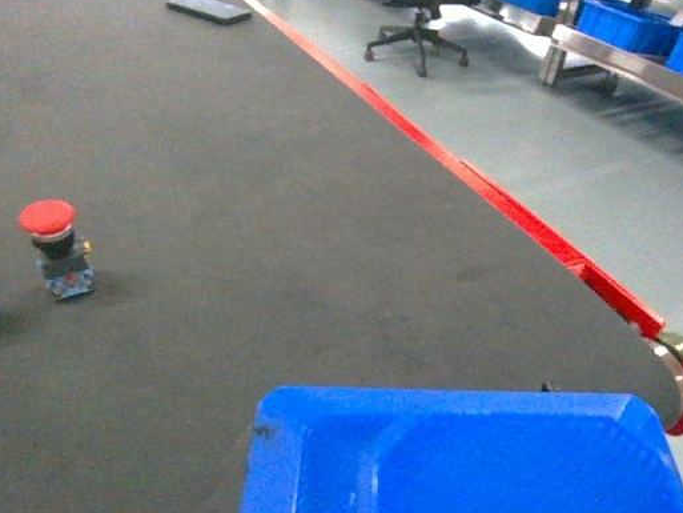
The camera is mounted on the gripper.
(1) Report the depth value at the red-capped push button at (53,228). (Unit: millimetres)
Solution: 429 millimeters
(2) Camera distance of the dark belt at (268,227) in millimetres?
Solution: 577 millimeters
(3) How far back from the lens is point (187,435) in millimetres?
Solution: 375 millimeters
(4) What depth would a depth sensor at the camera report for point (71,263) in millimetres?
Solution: 455 millimeters
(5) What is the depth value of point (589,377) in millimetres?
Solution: 437 millimeters
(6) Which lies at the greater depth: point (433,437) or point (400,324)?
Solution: point (400,324)
